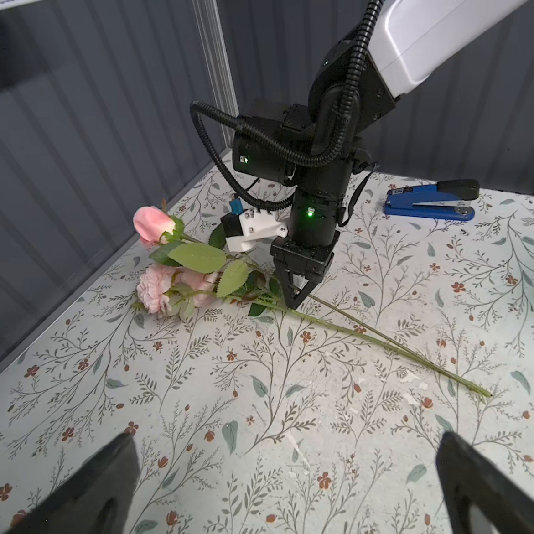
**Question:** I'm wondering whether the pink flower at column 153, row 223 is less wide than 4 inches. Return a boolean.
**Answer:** true

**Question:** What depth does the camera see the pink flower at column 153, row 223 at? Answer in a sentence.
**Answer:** That's 15.4 inches.

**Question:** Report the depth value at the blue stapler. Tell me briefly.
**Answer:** Maybe 21.9 inches.

